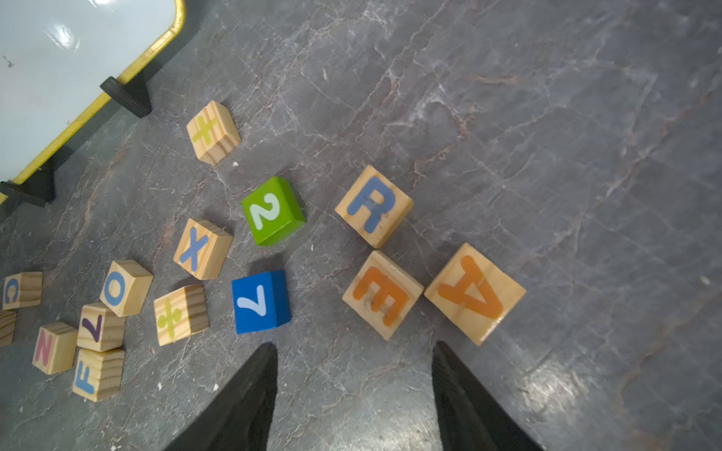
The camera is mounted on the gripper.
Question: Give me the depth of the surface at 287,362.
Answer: Somewhere near 15.2 centimeters.

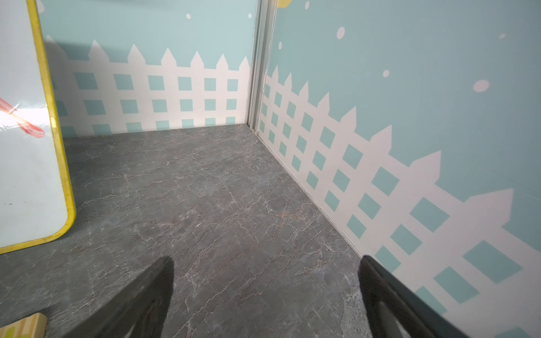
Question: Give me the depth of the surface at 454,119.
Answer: Somewhere near 20.2 centimeters.

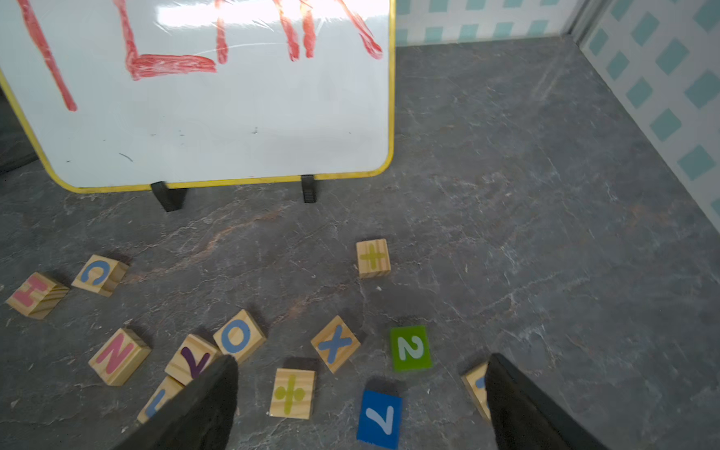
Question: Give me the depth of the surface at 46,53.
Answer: Somewhere near 23.5 centimeters.

